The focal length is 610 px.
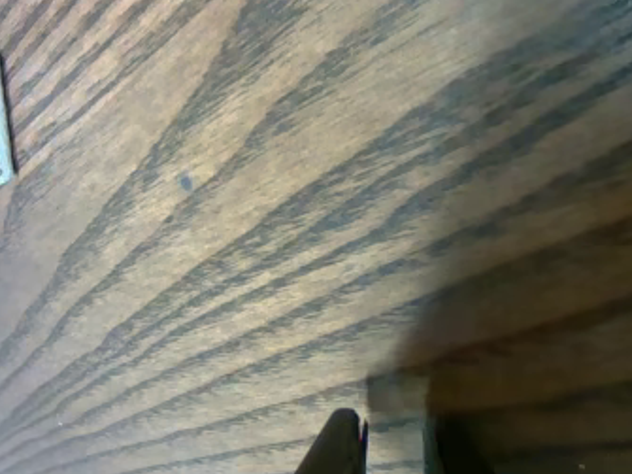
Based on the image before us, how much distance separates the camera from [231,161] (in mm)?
100

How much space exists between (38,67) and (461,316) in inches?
3.67

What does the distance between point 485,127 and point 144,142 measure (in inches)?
2.61

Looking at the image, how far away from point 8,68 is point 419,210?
95mm

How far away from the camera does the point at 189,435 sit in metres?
0.153

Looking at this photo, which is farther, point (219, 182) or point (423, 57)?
point (219, 182)

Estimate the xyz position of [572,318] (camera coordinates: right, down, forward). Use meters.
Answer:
(0.031, 0.010, 0.071)

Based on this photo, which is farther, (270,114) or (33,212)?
(33,212)

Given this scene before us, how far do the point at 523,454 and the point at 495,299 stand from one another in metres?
0.026

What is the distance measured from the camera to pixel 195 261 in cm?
11.9

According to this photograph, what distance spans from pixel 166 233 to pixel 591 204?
0.081 metres

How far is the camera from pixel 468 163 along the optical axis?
7.1 centimetres

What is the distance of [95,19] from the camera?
0.106 meters

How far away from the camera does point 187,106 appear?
0.330ft

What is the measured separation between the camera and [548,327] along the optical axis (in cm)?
7.4

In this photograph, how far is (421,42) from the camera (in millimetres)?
69

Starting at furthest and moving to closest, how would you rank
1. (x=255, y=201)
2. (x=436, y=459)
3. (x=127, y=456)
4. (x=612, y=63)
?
(x=127, y=456)
(x=255, y=201)
(x=436, y=459)
(x=612, y=63)

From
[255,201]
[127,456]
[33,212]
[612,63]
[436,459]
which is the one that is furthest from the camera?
[127,456]

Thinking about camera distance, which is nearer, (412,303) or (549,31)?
(549,31)

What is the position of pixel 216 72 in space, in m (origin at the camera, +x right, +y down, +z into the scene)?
(-0.014, -0.024, 0.093)

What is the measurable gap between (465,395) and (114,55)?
0.079m

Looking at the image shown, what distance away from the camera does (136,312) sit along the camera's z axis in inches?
5.61

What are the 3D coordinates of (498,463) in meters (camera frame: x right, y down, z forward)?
(0.028, 0.034, 0.090)
